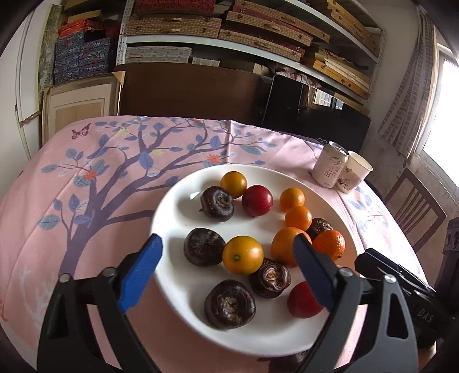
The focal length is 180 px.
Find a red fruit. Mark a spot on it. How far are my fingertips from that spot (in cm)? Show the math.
Where the fingertips would meet: at (226, 234), depth ≈ 13.1 cm
Red fruit: at (257, 198), depth ≈ 21.6 cm
Forward = object depth - fingertip depth = 21.6 - 13.1 = 8.5 cm
Right of the fingertips ≈ 3.8 cm
Down from the fingertips ≈ -2.2 cm
Straight-line distance = √(forward² + right² + down²) = √(8.5² + 3.8² + (-2.2)²) = 9.6 cm
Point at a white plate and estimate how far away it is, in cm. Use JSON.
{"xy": [273, 333], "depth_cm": 11.6}
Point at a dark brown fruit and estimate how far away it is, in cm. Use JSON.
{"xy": [230, 303], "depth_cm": 12.1}
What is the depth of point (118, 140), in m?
0.308
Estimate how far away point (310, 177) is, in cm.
36.4
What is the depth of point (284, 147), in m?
0.445
